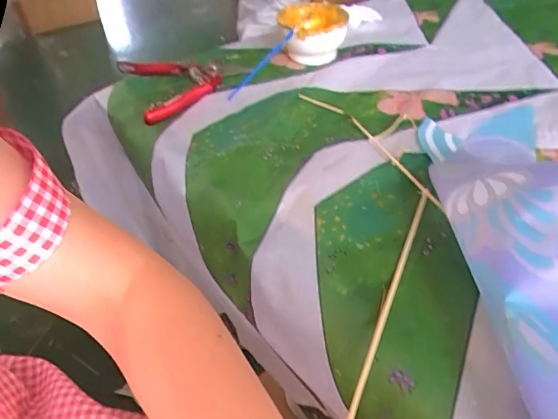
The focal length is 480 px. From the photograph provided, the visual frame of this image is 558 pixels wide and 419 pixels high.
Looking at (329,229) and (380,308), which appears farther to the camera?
(329,229)

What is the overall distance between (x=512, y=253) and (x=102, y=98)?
1.801 feet

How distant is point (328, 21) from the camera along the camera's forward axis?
625mm

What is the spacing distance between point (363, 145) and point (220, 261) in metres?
0.191

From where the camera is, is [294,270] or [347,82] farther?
[347,82]

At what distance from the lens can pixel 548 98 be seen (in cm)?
58.1

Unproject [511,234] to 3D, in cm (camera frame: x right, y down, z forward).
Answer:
(15.8, 1.7, 32.6)

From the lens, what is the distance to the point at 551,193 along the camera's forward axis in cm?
33.3

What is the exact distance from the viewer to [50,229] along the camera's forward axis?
0.830 feet

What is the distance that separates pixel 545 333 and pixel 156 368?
0.224 metres

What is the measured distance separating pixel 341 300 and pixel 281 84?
1.098ft

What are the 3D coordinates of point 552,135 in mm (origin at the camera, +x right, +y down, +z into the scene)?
(287, -78, 504)

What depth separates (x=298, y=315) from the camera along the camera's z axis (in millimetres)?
384

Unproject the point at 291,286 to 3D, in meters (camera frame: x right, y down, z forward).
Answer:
(0.010, 0.063, 0.392)

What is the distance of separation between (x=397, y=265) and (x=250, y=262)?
12.9 centimetres

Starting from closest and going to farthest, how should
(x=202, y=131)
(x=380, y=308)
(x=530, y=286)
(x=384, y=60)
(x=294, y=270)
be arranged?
1. (x=530, y=286)
2. (x=380, y=308)
3. (x=294, y=270)
4. (x=202, y=131)
5. (x=384, y=60)

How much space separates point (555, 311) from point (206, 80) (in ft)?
1.582

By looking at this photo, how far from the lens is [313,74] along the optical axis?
24.95 inches

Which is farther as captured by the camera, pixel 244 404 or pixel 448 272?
pixel 448 272

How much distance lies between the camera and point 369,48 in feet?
2.147

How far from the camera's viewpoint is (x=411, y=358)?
32.5 cm

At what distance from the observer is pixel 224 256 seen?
45.4 centimetres

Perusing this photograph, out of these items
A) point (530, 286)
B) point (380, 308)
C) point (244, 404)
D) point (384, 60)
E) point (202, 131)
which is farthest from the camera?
point (384, 60)
